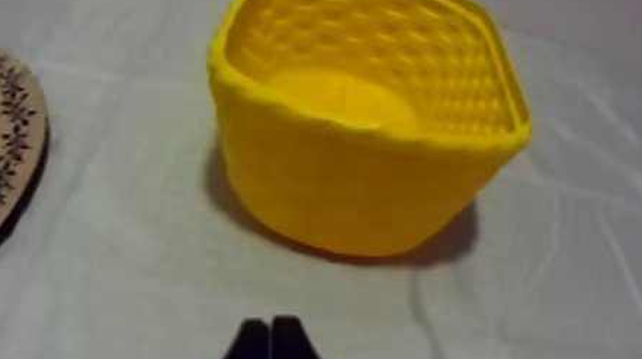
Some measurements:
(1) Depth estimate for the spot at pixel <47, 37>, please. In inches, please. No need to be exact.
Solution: 17
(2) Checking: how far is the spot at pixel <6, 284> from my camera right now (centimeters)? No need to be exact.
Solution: 27
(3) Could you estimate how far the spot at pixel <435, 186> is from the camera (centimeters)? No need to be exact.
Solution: 29
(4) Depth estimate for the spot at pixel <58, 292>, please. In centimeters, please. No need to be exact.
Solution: 27
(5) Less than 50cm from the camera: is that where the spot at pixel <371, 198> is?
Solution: Yes
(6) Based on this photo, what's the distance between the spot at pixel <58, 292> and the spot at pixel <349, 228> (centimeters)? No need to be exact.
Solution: 16
